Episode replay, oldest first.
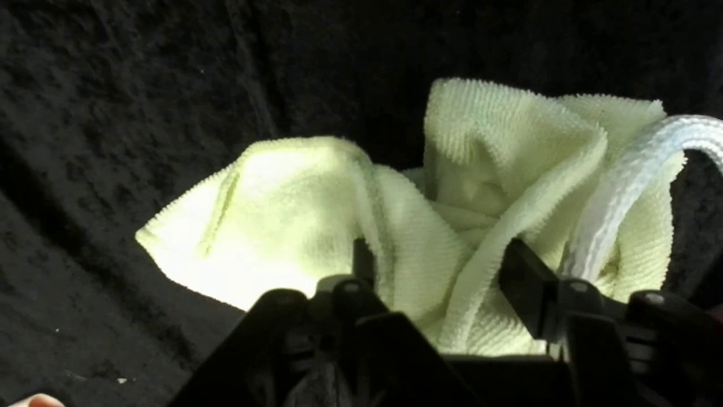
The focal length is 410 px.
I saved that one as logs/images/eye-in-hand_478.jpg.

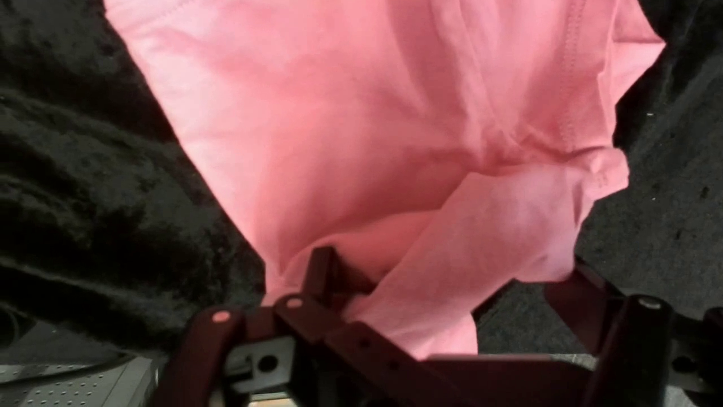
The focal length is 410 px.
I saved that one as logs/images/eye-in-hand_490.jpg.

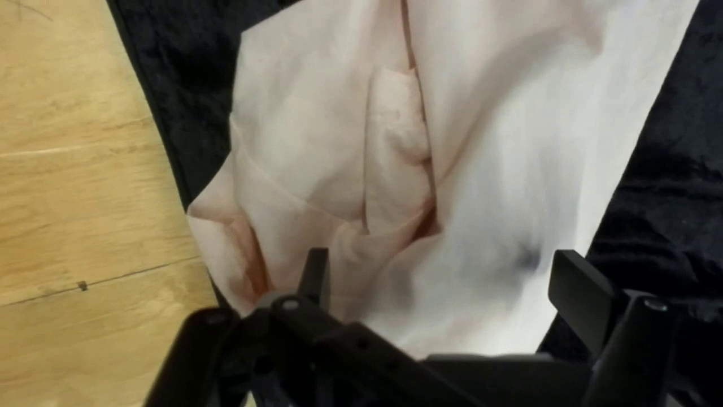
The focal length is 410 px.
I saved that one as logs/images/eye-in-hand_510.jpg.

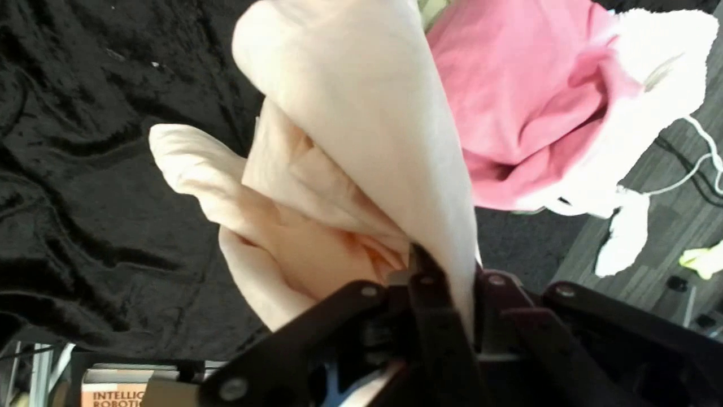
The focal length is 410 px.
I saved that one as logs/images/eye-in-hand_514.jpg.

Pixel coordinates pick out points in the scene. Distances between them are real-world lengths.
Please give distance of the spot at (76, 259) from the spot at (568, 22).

49.5 cm

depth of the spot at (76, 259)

40.5 cm

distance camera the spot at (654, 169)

169.1 cm

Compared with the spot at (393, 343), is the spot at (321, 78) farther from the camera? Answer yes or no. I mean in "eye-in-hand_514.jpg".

yes

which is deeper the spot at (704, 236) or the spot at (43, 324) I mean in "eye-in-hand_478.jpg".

the spot at (43, 324)

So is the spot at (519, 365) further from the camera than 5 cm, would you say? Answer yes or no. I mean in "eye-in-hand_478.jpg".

yes

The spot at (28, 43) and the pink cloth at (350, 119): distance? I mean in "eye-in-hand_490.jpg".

12.9 cm

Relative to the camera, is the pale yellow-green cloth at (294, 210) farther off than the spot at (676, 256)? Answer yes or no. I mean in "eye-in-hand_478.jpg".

no

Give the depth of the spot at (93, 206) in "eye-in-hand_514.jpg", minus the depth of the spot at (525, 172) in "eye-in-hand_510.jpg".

23.1 cm

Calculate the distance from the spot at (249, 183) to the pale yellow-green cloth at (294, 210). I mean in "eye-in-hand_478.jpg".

2.4 cm

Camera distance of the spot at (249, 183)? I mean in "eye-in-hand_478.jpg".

17.8 cm

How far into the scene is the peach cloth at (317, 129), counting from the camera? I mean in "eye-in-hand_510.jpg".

16.6 cm

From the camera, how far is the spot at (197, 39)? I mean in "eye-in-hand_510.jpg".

17.7 cm

